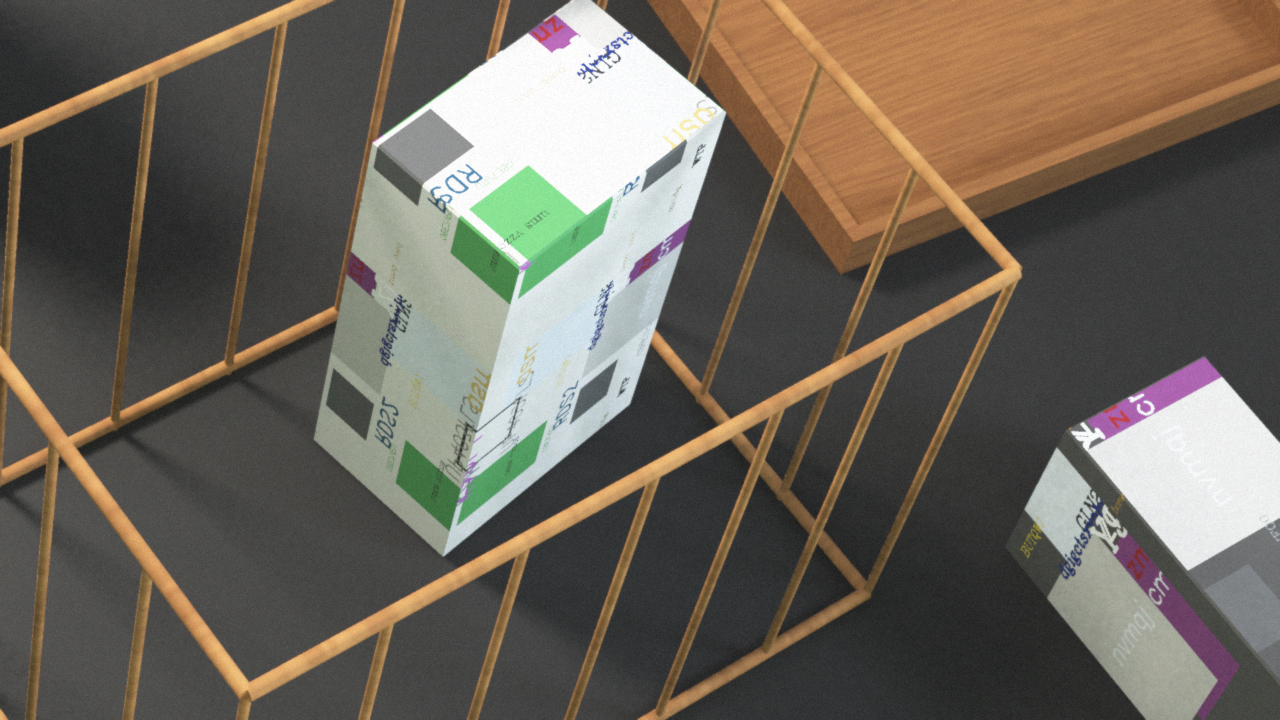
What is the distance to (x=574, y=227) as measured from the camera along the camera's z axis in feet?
3.342

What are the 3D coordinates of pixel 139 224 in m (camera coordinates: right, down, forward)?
(-0.153, -0.042, 1.049)

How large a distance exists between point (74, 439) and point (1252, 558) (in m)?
0.387

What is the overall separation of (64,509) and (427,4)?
0.261m

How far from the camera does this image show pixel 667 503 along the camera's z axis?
1.167 metres

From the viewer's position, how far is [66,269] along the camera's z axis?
117.5cm

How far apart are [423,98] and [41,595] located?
0.326m

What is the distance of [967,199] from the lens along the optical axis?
124.3cm

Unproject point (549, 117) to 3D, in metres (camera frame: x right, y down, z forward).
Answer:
(-0.027, -0.074, 1.040)

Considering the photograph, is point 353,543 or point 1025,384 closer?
point 353,543

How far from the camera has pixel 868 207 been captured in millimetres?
1253

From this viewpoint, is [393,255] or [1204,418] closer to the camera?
[393,255]

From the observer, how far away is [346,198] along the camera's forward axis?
47.83 inches

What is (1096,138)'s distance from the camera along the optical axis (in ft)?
4.168

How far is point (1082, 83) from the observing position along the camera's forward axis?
1.308 meters

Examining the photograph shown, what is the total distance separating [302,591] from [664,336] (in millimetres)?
169

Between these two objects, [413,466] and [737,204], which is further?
[737,204]
